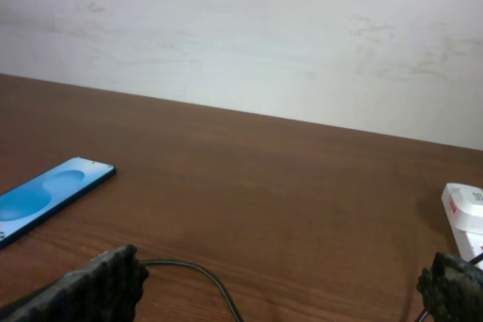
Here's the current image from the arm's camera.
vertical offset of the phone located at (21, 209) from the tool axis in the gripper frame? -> Down: 5.0 in.
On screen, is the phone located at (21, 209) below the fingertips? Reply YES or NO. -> NO.
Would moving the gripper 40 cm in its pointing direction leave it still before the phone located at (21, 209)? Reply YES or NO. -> NO.
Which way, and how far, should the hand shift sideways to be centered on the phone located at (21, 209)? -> Left: 11.6 in.
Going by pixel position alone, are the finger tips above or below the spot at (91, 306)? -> Above.
